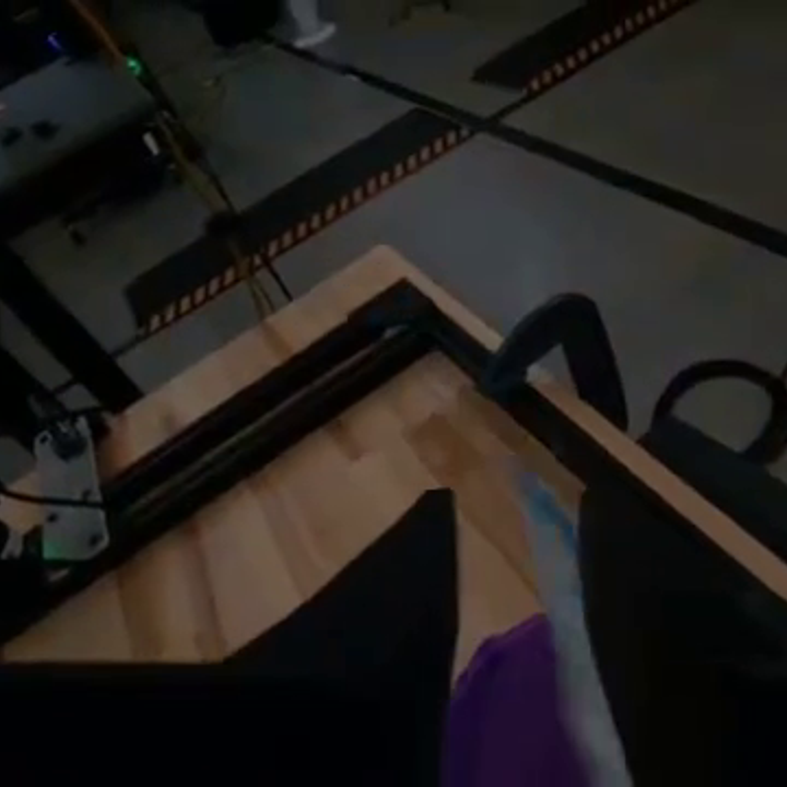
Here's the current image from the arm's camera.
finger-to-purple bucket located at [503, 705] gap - 7 in.
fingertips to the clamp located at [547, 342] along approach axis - 15 in.
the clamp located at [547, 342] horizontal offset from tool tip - Right: 2 in.
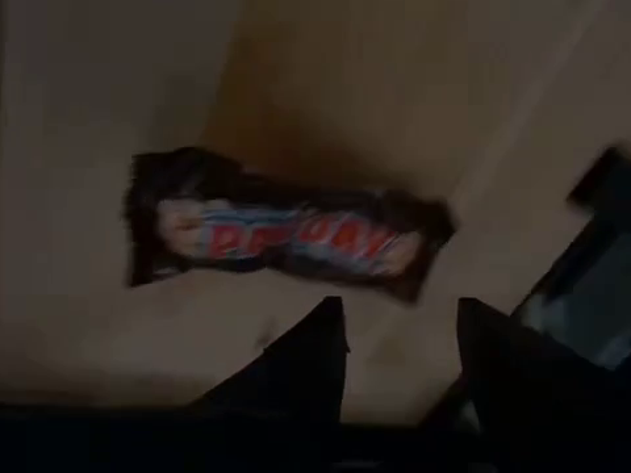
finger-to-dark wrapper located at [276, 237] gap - 2 in.
